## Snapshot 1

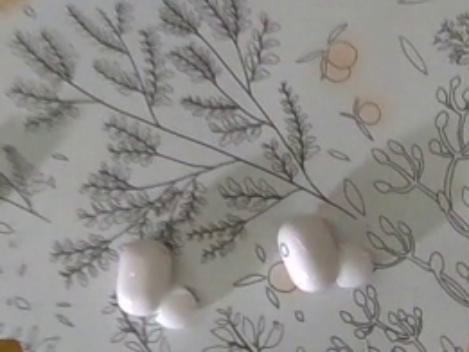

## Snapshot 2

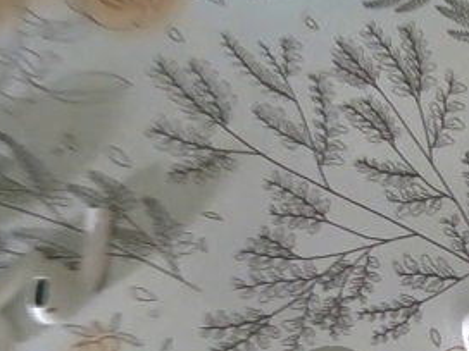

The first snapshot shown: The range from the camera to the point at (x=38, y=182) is two hundred nineteen millimetres.
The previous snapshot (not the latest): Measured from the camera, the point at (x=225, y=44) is two hundred twenty millimetres away.
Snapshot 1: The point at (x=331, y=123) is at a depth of two hundred thirteen millimetres.
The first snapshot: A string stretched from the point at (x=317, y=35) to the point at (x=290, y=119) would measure twenty-eight millimetres.
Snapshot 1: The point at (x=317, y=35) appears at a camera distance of two hundred seventeen millimetres.
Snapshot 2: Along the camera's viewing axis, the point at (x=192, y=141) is one hundred eighty-five millimetres out.
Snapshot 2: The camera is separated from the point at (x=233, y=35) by one hundred eighty-nine millimetres.
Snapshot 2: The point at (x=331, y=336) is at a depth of one hundred seventy-seven millimetres.
